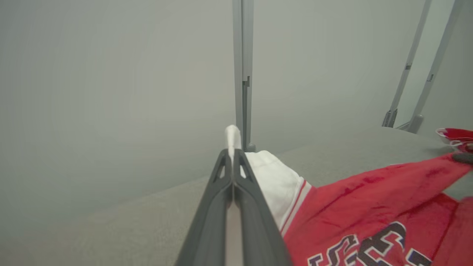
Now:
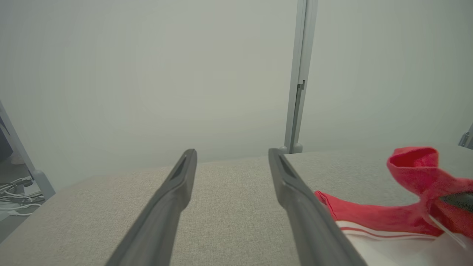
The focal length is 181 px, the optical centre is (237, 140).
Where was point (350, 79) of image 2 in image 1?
[294, 71]
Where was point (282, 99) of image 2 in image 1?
[228, 98]
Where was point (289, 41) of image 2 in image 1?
[228, 32]
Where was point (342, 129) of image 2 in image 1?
[290, 122]
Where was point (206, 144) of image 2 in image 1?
[145, 162]
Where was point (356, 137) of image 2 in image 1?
[303, 127]
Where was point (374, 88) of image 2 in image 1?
[315, 79]
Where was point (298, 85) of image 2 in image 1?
[243, 82]
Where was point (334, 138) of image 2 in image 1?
[284, 132]
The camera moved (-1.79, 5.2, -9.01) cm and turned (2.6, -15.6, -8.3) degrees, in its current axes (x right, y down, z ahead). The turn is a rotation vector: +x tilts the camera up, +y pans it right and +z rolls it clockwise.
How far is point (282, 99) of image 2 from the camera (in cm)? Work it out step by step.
Match in image 1: (228, 98)
Lens distortion: small
With the camera's turn undone = (228, 98) rotated by (-2.6, 15.6, 8.3) degrees = (283, 108)
Shift in y = 108 - 99 = 9 px, too small to triangulate
Depth by eye ~ 69.1 cm
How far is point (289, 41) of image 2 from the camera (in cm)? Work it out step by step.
Match in image 1: (228, 32)
Lens distortion: small
With the camera's turn undone = (228, 32) rotated by (-2.6, 15.6, 8.3) degrees = (293, 43)
Shift in x = 293 - 289 = 4 px, too small to triangulate
Depth by eye ~ 61.3 cm
